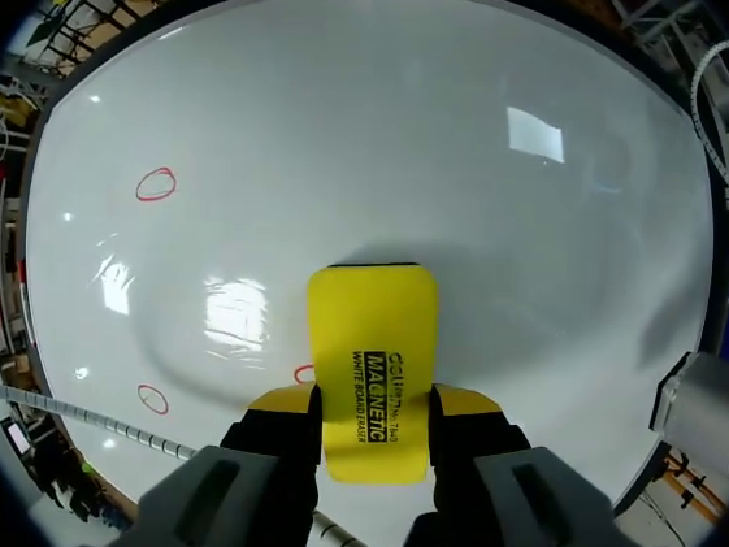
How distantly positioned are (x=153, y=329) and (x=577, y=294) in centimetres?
26.0

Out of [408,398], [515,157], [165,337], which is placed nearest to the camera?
[408,398]

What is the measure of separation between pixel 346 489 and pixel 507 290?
0.530 feet

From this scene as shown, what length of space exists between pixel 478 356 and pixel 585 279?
0.255ft

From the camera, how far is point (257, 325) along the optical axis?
0.13m

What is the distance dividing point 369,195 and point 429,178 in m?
0.03

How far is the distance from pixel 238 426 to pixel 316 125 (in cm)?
13.1

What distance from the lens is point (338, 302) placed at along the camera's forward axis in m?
0.09

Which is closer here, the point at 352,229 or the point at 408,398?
the point at 408,398

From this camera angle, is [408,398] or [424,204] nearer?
[408,398]

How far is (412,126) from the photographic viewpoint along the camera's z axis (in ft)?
0.38

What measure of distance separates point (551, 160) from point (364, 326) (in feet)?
0.42

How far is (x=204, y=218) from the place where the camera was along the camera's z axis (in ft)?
0.42

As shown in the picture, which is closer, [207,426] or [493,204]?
[493,204]

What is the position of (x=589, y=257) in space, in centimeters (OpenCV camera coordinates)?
(12.7, -0.8, 11.7)

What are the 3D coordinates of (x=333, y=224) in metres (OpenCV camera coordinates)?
(-0.014, -0.023, 0.124)

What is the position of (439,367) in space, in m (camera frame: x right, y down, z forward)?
(0.037, 0.047, 0.129)

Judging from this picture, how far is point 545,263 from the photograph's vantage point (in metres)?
0.12

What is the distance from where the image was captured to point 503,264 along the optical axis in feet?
0.40

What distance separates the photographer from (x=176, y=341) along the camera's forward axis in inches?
5.41

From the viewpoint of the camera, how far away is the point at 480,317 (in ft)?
0.41

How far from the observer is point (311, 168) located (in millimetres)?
122

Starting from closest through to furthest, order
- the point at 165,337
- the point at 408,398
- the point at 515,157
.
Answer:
the point at 408,398
the point at 515,157
the point at 165,337
